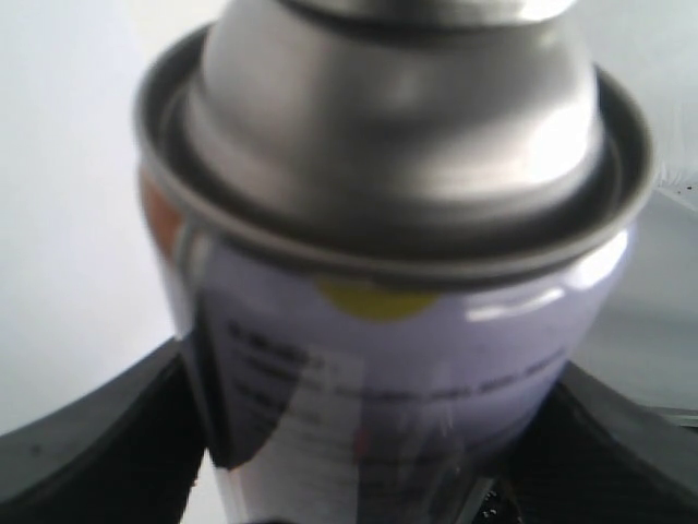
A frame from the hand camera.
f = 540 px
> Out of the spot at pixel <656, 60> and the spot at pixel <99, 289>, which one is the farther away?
The spot at pixel <656, 60>
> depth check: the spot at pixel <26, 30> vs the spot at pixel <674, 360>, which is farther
The spot at pixel <674, 360>
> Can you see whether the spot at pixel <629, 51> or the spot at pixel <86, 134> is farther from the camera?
The spot at pixel <629, 51>
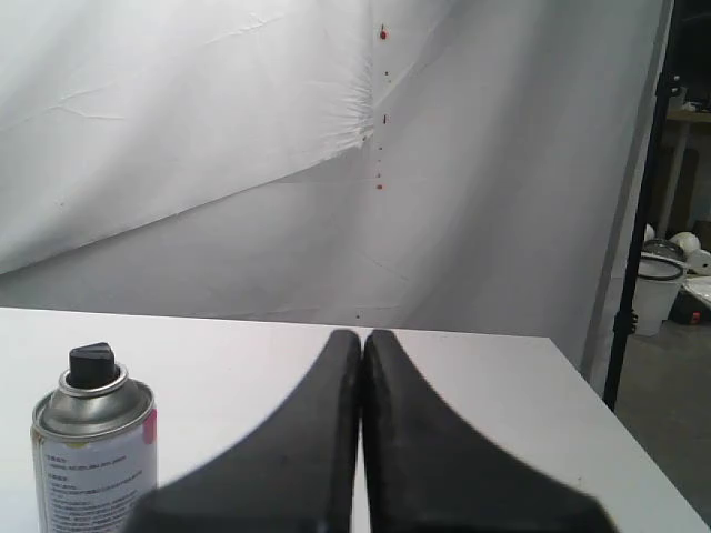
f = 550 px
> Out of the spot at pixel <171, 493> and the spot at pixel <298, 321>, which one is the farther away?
The spot at pixel <298, 321>
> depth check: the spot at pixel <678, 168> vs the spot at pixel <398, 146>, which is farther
The spot at pixel <678, 168>
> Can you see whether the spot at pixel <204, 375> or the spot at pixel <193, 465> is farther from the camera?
The spot at pixel <204, 375>
